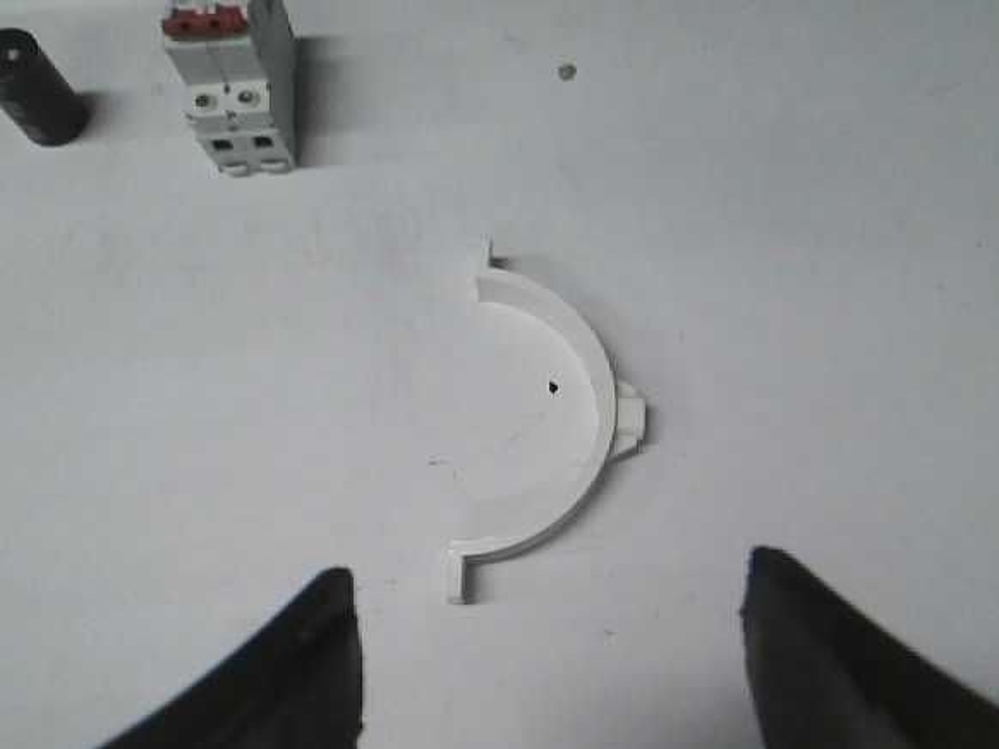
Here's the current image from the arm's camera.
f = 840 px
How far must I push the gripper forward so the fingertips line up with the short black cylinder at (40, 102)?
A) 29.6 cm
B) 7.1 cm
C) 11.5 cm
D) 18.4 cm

A)

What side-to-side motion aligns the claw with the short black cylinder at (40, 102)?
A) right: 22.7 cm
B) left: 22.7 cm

B)

